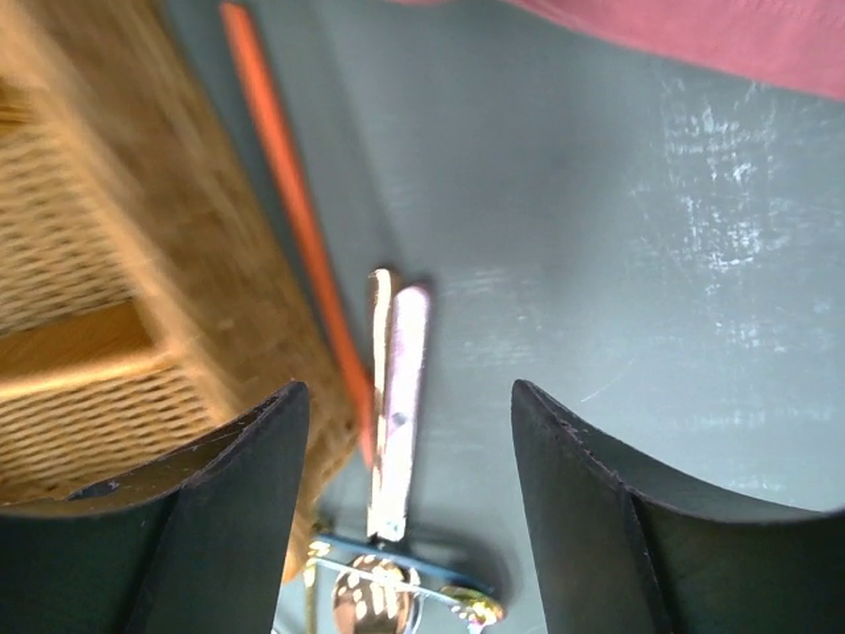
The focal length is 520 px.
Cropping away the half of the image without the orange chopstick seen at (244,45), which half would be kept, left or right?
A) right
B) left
B) left

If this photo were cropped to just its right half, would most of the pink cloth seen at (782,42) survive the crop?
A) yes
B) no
A) yes

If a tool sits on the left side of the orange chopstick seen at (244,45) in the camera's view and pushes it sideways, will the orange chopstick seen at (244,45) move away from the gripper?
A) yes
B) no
B) no

